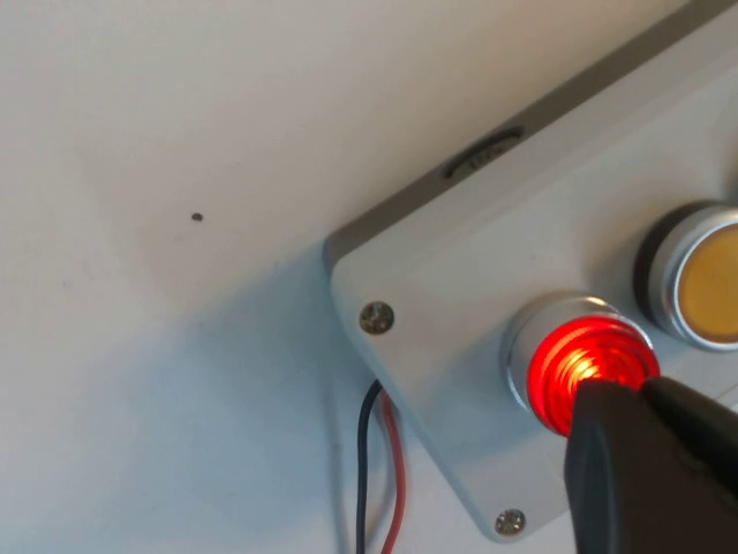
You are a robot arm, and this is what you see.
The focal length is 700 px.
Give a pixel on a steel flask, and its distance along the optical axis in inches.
There isn't a steel flask in this view.
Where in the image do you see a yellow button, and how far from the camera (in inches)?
(x=709, y=283), 6 in
